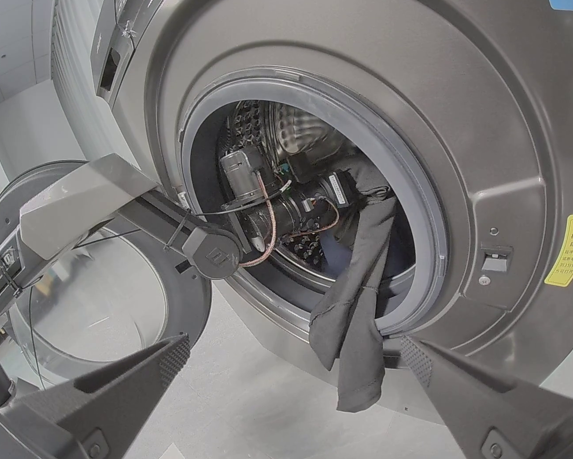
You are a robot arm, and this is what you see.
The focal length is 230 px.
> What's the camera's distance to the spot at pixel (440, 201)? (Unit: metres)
Roughly 0.123 m.
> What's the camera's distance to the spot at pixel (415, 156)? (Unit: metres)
Roughly 0.117 m.
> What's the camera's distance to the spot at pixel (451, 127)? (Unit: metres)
Roughly 0.096 m.
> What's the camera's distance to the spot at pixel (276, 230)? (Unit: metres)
Roughly 0.262 m.
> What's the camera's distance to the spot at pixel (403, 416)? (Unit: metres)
Roughly 0.373 m.
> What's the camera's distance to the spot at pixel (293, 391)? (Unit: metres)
Roughly 0.518 m.
